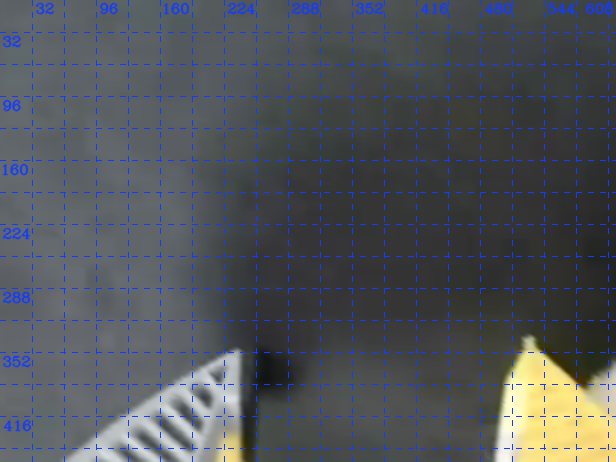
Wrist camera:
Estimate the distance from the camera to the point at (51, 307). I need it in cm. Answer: Around 11.9 centimeters.
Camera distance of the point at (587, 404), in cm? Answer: 10.6 centimeters from the camera.
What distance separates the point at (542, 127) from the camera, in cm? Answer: I'd estimate 10.9 centimeters.
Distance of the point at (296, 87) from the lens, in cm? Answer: Approximately 10.6 centimeters.
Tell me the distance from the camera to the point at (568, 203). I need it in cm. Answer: That's 11.4 centimeters.
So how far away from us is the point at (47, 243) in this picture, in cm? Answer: That's 11.4 centimeters.
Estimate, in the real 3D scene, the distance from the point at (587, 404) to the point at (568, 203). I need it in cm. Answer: Looks like 2.8 centimeters.
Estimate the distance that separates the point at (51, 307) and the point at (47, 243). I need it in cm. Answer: approx 1.1 centimeters
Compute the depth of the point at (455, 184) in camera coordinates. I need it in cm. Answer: About 11.2 centimeters.
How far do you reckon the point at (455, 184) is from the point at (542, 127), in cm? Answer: roughly 1.4 centimeters
